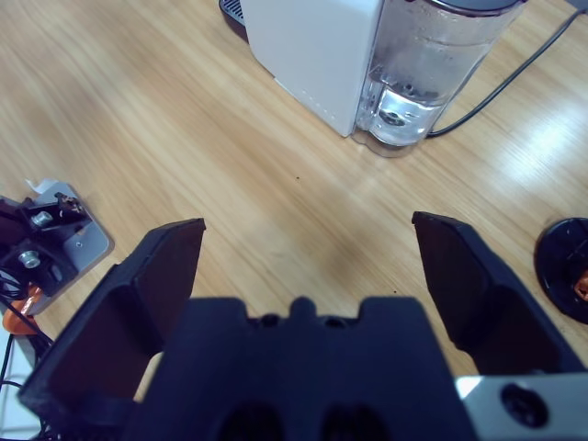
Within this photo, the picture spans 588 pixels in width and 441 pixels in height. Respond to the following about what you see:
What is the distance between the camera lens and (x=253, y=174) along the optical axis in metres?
0.313

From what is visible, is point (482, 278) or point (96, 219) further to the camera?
point (96, 219)

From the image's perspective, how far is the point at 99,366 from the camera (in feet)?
0.211

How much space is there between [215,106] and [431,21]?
0.256 metres

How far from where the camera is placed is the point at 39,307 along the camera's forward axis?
0.884ft

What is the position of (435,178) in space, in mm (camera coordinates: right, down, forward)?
(151, -62, 306)

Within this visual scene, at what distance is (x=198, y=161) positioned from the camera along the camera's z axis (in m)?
0.319

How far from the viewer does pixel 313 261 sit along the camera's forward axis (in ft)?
0.928

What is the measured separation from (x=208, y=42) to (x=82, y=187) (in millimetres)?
249

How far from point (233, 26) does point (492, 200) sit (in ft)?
1.287

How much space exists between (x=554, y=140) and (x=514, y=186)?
8.7 cm

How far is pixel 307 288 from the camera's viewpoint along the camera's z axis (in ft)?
0.903

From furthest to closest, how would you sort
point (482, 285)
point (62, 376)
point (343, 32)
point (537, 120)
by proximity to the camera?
point (537, 120)
point (343, 32)
point (482, 285)
point (62, 376)

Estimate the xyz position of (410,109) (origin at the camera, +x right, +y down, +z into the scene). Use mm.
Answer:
(97, -111, 244)

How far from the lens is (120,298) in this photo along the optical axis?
71 mm

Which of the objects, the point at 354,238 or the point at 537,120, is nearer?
the point at 354,238

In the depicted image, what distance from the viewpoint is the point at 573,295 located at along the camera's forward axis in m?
0.255
